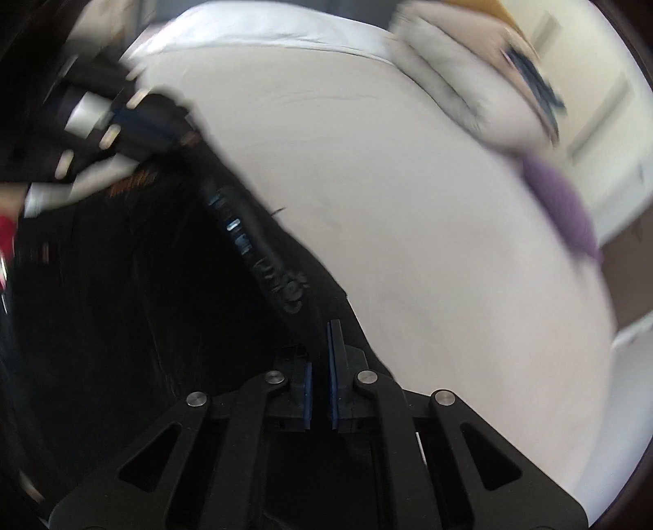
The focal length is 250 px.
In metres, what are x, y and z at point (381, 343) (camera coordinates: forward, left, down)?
(0.286, -0.069, 0.092)

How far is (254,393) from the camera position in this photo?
71 millimetres

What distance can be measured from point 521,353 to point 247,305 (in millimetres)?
474

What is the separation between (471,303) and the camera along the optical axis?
1.168ft

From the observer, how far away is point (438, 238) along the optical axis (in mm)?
400

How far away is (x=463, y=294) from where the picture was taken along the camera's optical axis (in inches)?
14.13

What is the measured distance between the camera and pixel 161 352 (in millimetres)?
245

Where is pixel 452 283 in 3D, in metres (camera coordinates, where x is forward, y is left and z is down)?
(0.362, -0.204, 0.026)

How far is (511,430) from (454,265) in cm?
31.6

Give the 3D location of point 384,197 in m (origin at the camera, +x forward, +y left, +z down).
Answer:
(0.407, -0.103, -0.119)

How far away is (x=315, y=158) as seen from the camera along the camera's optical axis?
0.407 meters

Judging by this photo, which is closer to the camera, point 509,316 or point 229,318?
point 229,318

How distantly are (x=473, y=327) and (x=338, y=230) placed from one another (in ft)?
0.852

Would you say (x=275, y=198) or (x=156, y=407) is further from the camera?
(x=275, y=198)

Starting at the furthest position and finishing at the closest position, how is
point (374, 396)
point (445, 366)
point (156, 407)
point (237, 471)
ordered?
point (445, 366), point (156, 407), point (374, 396), point (237, 471)

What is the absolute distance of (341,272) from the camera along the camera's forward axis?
1.039 ft

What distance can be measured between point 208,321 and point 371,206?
0.290 meters

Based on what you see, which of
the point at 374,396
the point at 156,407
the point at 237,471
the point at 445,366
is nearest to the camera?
the point at 237,471

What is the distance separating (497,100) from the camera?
1.850 feet

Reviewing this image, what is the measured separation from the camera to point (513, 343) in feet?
1.135

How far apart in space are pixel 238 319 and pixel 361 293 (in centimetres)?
15.0

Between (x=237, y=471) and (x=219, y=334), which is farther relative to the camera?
(x=219, y=334)

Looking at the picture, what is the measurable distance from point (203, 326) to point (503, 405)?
45.8 cm
